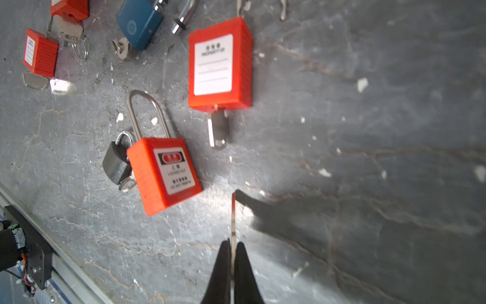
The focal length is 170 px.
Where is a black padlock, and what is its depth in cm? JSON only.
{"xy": [117, 167], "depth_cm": 16.6}
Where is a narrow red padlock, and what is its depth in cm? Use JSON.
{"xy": [164, 172], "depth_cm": 11.4}
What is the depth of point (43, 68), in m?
0.23
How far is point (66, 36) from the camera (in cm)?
19.6
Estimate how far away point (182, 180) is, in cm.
12.3
